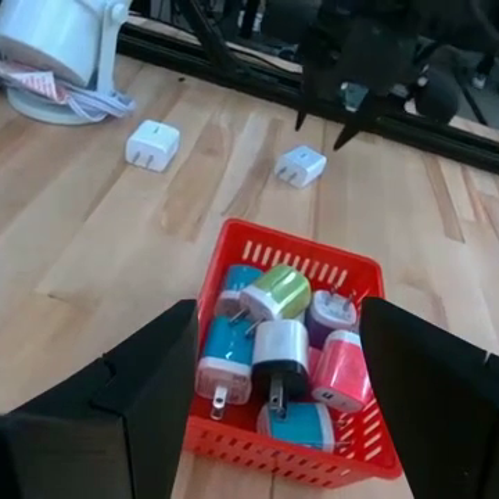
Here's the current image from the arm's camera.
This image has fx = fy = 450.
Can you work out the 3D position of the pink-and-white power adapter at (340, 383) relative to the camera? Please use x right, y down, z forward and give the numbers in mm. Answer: 48, 72, 237
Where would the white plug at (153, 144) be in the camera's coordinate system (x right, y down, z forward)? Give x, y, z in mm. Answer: -88, -93, 420
